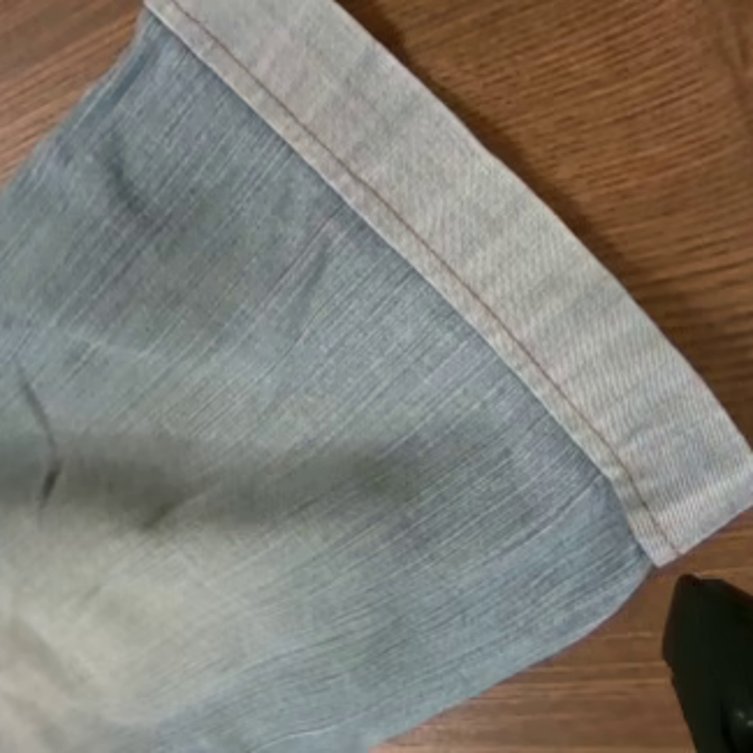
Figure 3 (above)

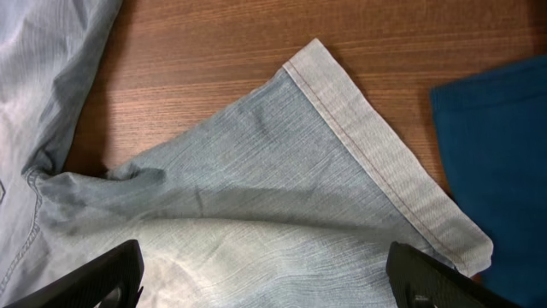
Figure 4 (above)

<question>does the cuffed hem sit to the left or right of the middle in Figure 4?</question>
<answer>Right.</answer>
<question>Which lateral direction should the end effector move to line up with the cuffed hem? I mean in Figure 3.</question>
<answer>Left.</answer>
